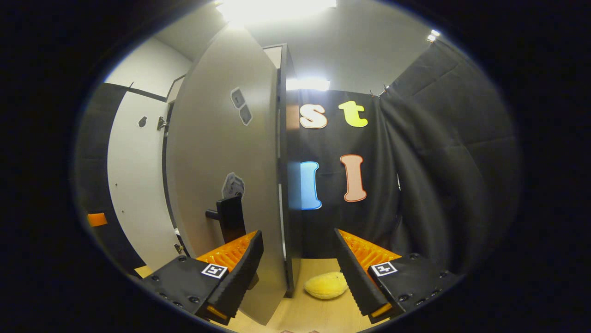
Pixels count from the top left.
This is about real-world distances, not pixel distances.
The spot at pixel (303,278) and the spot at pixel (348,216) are nineteen inches apart.
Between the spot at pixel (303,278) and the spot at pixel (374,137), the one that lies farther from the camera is the spot at pixel (374,137).
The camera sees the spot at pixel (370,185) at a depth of thirty-two inches.
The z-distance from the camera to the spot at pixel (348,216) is thirty-one inches.
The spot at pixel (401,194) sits twenty-nine inches from the camera.
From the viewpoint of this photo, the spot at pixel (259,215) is nine inches away.
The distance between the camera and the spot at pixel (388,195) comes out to thirty-one inches.
